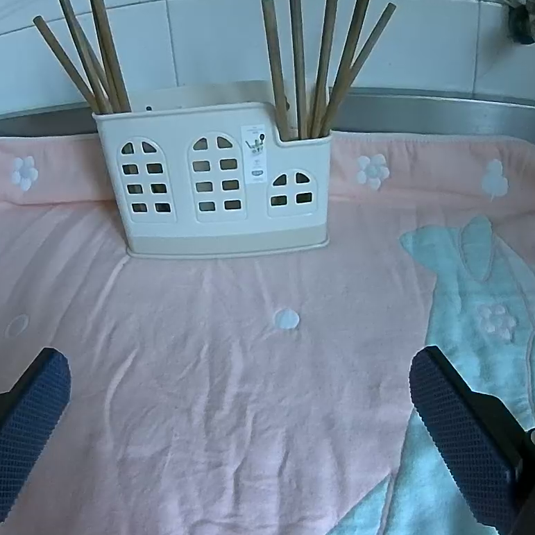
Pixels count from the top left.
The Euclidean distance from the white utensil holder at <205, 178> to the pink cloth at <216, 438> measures 0.204 m.
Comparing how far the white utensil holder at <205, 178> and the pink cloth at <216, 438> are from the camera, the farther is the white utensil holder.
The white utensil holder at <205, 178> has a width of 0.188 m.
